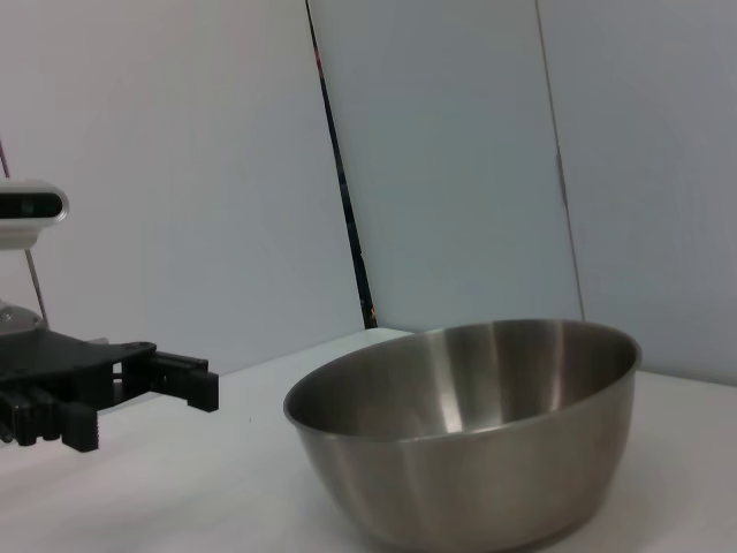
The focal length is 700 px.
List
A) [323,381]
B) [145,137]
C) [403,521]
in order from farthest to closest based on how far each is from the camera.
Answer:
[145,137], [323,381], [403,521]

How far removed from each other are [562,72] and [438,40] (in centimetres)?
17.9

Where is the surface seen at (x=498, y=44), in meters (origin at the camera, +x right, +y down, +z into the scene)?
(0.118, -0.227, 0.681)

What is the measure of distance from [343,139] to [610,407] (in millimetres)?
683

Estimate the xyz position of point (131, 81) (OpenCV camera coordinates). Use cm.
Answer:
(-28.8, -23.2, 82.8)

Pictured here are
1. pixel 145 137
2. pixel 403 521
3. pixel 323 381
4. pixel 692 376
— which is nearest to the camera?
pixel 403 521

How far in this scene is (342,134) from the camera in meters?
0.973

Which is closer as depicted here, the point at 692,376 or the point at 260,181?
the point at 692,376

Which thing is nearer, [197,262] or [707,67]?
[707,67]

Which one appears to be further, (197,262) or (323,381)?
(197,262)

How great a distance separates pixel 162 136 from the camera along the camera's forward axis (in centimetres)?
84.9

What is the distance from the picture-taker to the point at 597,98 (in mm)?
600

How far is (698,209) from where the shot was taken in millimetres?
550

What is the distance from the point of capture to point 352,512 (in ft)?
1.301

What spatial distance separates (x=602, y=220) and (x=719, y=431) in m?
0.211

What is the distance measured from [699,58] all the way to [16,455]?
2.403 ft

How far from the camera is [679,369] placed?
60.7cm

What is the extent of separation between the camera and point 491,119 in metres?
0.715

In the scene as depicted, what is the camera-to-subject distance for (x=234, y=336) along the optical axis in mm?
905

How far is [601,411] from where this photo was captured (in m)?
0.361

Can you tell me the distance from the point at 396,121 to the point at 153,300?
36.6 centimetres

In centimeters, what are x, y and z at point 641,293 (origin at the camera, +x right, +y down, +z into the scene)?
(23.3, 1.3, 61.6)

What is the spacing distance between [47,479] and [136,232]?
30.7 cm
